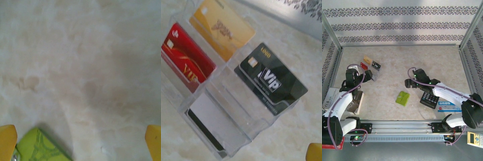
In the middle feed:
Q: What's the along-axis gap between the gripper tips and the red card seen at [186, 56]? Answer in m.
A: About 0.148 m, forward only.
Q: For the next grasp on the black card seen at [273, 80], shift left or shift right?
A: Right!
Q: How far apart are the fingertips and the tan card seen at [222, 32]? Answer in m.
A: approx 0.169 m
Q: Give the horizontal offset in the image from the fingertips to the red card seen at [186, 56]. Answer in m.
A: About 0.056 m to the left, I think.
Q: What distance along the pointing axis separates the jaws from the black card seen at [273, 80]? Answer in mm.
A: 123 mm.
